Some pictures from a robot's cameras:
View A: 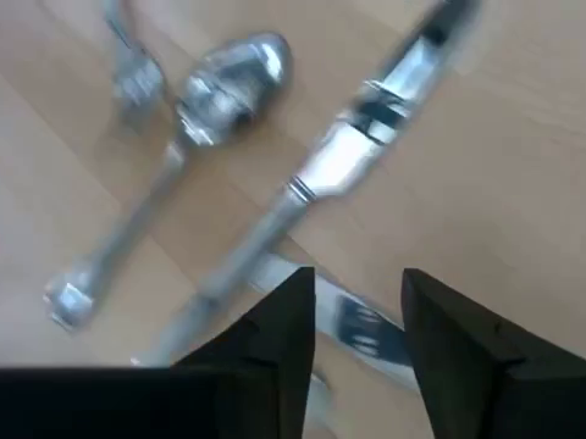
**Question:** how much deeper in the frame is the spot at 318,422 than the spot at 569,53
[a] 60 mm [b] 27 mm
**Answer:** b

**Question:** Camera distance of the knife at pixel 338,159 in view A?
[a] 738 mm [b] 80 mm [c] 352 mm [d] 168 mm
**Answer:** d

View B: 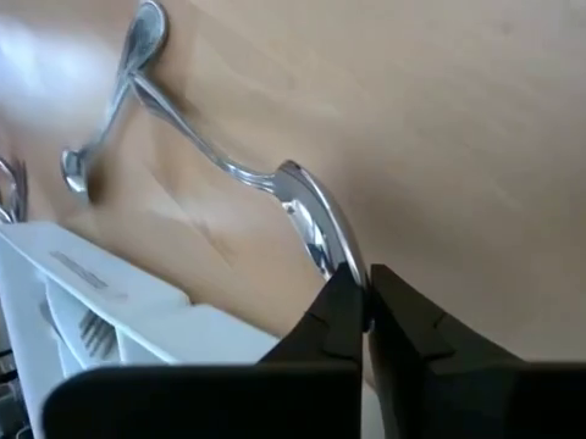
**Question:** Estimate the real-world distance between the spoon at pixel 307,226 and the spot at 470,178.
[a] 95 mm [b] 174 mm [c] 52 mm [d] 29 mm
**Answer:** c

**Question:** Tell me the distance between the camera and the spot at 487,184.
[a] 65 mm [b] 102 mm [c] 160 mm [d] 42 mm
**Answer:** b

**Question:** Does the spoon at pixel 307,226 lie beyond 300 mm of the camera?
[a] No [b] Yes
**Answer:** a

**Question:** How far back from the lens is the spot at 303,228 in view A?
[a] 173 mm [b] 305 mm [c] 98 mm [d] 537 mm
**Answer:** a

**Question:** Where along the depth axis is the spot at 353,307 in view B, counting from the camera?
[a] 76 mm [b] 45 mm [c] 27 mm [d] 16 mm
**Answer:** a

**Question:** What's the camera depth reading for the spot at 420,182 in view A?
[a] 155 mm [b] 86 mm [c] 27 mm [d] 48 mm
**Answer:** a

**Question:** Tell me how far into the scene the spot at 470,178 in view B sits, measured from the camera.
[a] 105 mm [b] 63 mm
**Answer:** a

